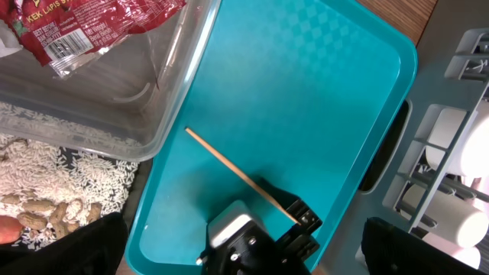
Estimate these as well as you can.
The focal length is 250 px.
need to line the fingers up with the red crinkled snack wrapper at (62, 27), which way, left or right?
Left.
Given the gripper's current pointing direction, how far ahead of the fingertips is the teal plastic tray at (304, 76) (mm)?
246 millimeters.
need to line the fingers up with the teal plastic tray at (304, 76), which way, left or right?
Right.
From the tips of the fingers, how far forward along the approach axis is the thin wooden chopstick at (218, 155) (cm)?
19.7 centimeters.
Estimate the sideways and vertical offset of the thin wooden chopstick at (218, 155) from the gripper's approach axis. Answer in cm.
Left: 3.3 centimeters; down: 8.2 centimeters.
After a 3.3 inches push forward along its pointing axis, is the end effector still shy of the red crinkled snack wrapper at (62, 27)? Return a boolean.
True
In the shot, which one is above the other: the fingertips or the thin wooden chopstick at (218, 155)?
The thin wooden chopstick at (218, 155).
